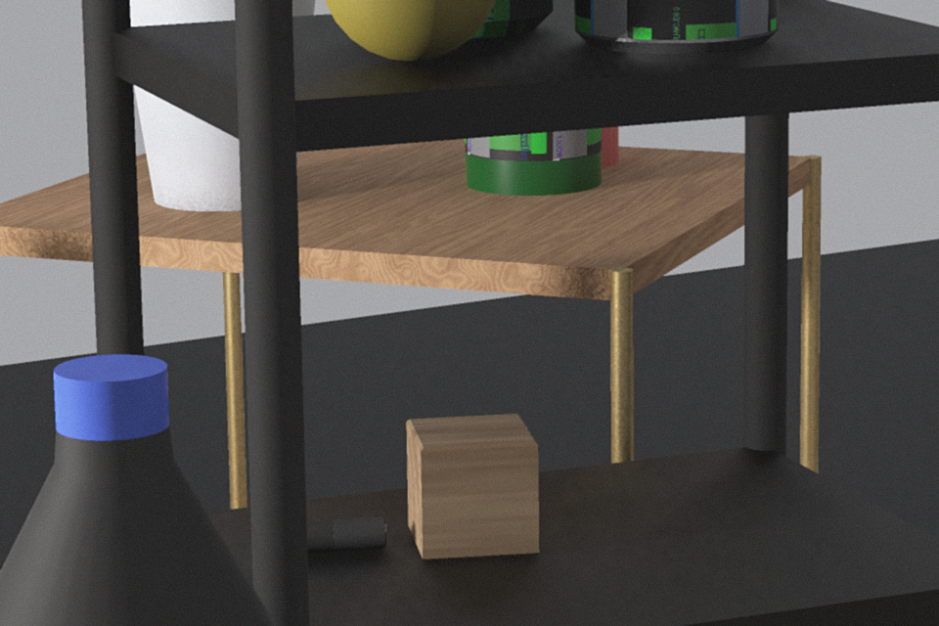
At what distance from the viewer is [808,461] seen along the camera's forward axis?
1.425 m

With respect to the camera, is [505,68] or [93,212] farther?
[93,212]

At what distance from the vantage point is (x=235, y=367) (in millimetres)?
1532

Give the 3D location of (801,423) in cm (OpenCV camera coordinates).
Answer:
(15.5, 5.1, 142.4)

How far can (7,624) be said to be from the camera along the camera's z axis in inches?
31.58

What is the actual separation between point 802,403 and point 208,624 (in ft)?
2.166

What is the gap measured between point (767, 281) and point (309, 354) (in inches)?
186.04

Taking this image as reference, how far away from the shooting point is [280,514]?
901mm

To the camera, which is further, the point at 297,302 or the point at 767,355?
the point at 767,355

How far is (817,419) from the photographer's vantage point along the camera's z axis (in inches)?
55.99

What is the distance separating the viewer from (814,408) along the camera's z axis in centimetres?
142.0

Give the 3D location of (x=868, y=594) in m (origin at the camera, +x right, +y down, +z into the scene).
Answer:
(0.130, 0.092, 0.995)

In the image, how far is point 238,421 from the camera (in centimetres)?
153.8

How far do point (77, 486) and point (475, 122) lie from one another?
0.589 ft

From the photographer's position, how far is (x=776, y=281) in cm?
115.3

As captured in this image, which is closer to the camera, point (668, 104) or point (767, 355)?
point (668, 104)

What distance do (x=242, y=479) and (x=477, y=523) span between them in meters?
0.524
